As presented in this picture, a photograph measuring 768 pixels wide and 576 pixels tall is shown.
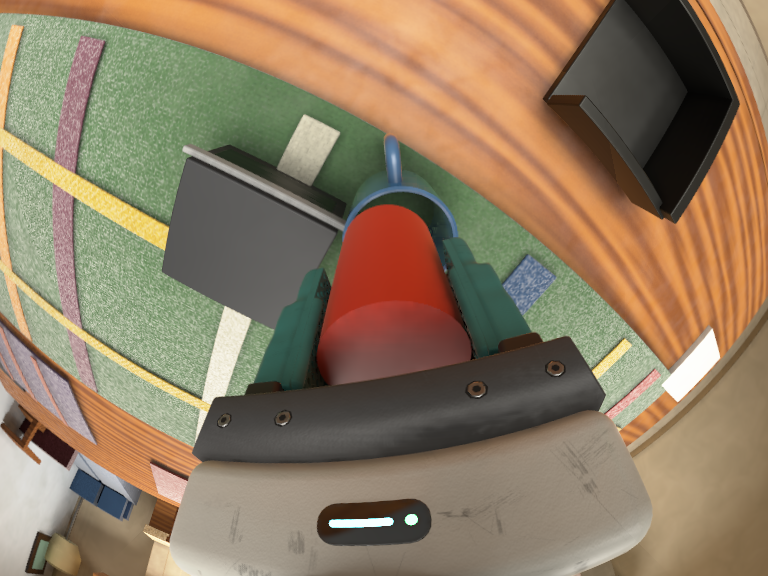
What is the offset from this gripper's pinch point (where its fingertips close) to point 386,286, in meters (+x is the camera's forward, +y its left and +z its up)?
(-0.053, 0.001, -0.005)

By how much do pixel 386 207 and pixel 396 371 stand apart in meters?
0.100

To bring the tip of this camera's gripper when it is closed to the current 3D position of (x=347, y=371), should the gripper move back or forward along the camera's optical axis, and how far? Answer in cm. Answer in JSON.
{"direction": "back", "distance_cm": 4.4}

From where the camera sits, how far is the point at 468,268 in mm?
114

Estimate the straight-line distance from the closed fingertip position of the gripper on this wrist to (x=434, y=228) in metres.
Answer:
0.159

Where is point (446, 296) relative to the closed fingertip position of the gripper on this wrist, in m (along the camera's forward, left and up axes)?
(-0.045, -0.020, -0.008)

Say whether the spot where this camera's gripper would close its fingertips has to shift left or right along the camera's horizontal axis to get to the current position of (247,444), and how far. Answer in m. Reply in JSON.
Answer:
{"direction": "left", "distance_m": 0.033}

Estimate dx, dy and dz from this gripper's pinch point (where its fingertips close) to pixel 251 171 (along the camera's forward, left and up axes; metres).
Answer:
(0.076, 0.114, 0.093)

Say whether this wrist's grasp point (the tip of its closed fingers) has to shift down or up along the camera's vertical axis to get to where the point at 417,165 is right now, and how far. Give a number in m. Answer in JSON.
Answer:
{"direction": "up", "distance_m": 0.113}

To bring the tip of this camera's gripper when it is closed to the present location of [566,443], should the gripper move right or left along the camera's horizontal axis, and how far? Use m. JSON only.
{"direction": "right", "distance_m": 0.029}

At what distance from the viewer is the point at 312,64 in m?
0.237

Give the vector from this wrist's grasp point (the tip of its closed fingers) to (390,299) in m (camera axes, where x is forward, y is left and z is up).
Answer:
(-0.060, 0.000, -0.009)

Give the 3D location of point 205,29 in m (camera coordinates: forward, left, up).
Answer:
(0.200, 0.186, 0.270)

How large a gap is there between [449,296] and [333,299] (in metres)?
0.043

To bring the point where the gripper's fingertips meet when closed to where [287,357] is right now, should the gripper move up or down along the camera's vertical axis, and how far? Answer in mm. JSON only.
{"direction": "down", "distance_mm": 28}

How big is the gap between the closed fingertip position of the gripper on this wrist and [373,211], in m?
0.043

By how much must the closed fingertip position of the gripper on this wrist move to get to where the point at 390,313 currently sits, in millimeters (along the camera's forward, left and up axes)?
(-58, 0, -13)

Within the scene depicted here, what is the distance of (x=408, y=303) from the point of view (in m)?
0.094

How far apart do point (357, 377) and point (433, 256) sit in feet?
0.205

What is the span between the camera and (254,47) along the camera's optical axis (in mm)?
221
